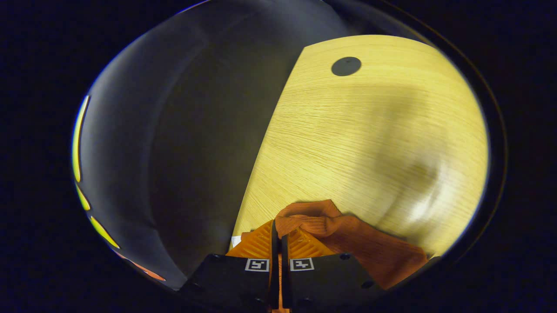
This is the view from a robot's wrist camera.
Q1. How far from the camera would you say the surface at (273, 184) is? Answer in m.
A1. ~0.244 metres

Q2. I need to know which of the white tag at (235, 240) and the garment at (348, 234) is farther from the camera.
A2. The white tag

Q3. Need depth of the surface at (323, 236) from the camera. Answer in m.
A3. ~0.111 metres

